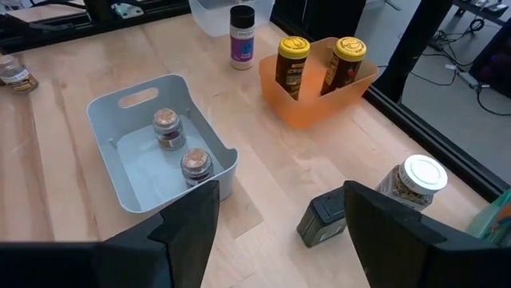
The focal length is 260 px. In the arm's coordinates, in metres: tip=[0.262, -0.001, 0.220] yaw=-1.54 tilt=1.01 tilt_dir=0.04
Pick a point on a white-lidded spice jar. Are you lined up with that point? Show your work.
White-lidded spice jar: at (416, 179)
Spot straight below the gripper: (268, 284)
Error right in the image ≈ 0.154 m
Error up in the image ≈ 0.083 m
Image right, in the arm's axes = (cos(yaw), sin(yaw)) = (cos(-1.54), sin(-1.54)) = (0.031, -1.000)
Image up, in the arm's axes = (-sin(yaw), cos(yaw)) = (1.000, 0.031)
Move = error right × image right + error up × image up = 0.154 × (0.031, -1.000) + 0.083 × (1.000, 0.031) = (0.088, -0.151) m
Target = tip + move = (0.262, -0.001) + (0.088, -0.151) = (0.350, -0.152) m
Length of the move = √(0.088² + (-0.151)²) = 0.175 m
Lined up (within 0.02 m)? 0.175 ≥ 0.02, so no
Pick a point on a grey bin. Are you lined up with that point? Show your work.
Grey bin: at (142, 165)
Spot straight below the gripper: (268, 284)
Error right in the image ≈ -0.183 m
Error up in the image ≈ 0.154 m
Image right, in the arm's axes = (cos(yaw), sin(yaw)) = (cos(-1.54), sin(-1.54)) = (0.031, -1.000)
Image up, in the arm's axes = (-sin(yaw), cos(yaw)) = (1.000, 0.031)
Move = error right × image right + error up × image up = -0.183 × (0.031, -1.000) + 0.154 × (1.000, 0.031) = (0.148, 0.188) m
Target = tip + move = (0.262, -0.001) + (0.148, 0.188) = (0.410, 0.187) m
Length of the move = √(0.148² + 0.188²) = 0.239 m
Lined up (within 0.02 m)? 0.239 ≥ 0.02, so no
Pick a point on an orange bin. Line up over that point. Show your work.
Orange bin: at (302, 112)
Spot straight below the gripper: (268, 284)
Error right in the image ≈ 0.056 m
Error up in the image ≈ 0.235 m
Image right, in the arm's axes = (cos(yaw), sin(yaw)) = (cos(-1.54), sin(-1.54)) = (0.031, -1.000)
Image up, in the arm's axes = (-sin(yaw), cos(yaw)) = (1.000, 0.031)
Move = error right × image right + error up × image up = 0.056 × (0.031, -1.000) + 0.235 × (1.000, 0.031) = (0.237, -0.049) m
Target = tip + move = (0.262, -0.001) + (0.237, -0.049) = (0.499, -0.050) m
Length of the move = √(0.237² + (-0.049)²) = 0.242 m
Already lined up (within 0.02 m)? 0.242 ≥ 0.02, so no
